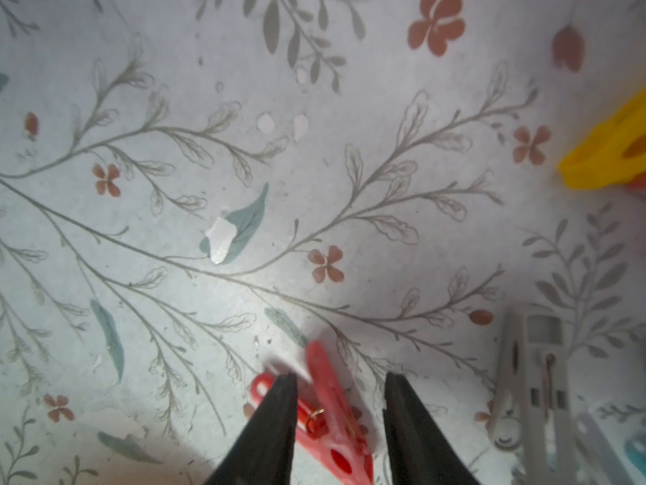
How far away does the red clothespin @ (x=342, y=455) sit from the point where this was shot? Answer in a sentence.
The red clothespin @ (x=342, y=455) has a depth from the camera of 10.9 centimeters.
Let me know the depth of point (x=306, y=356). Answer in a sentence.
The depth of point (x=306, y=356) is 10.9 centimeters.
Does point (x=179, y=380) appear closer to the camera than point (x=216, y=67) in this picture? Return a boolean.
false
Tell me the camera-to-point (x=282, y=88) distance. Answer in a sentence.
In camera coordinates, point (x=282, y=88) has a depth of 9.2 centimeters.
